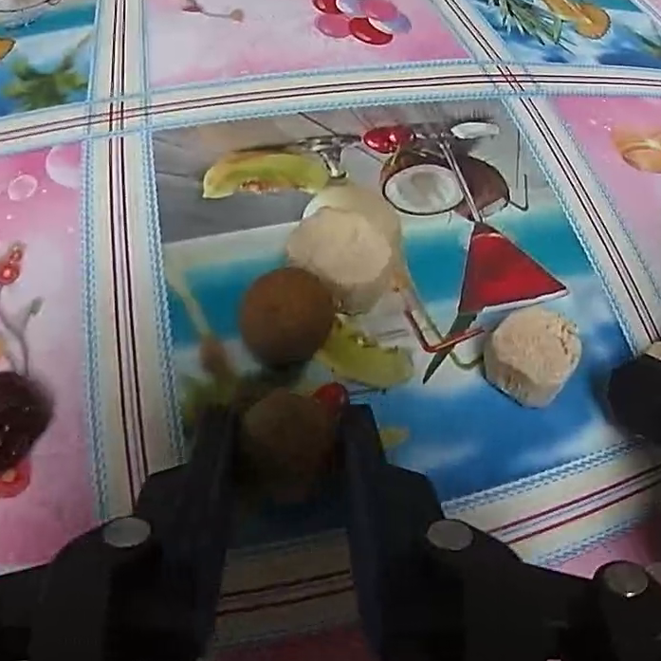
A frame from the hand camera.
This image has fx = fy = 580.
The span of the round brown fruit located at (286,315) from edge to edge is 2cm.
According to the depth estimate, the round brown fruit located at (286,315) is 13cm from the camera.
